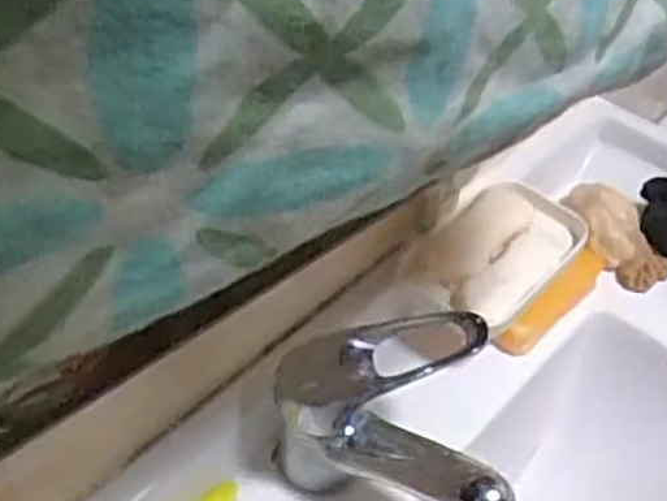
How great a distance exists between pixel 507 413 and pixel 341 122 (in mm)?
543

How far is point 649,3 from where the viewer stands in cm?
20.9

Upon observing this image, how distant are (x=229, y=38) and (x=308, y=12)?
0.040 ft

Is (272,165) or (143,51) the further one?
(272,165)

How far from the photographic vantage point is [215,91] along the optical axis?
0.131m

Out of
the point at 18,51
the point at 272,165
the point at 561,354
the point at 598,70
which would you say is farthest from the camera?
the point at 561,354

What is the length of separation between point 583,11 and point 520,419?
0.512 meters

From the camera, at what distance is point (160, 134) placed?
0.131 m

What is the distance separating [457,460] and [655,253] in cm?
29.7

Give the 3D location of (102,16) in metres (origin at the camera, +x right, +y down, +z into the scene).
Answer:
(-0.028, -0.029, 0.115)

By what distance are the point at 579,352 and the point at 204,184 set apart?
553mm

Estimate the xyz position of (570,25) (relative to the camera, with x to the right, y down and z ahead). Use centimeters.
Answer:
(4.9, -4.6, 18.1)

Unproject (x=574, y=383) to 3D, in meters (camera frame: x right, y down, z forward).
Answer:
(0.179, 0.099, 0.649)

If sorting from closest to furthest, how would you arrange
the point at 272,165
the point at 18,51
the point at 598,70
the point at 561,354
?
the point at 18,51 < the point at 272,165 < the point at 598,70 < the point at 561,354

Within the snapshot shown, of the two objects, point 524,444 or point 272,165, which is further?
point 524,444

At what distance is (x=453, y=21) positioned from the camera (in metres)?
0.150

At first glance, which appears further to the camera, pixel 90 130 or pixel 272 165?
pixel 272 165

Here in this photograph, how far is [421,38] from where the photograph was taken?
0.145 m

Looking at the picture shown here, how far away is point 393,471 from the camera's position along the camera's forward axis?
1.571 feet

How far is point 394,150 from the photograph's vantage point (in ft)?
0.531

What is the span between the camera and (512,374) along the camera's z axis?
65.6 centimetres

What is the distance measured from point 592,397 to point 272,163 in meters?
0.555

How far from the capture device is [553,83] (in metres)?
0.192
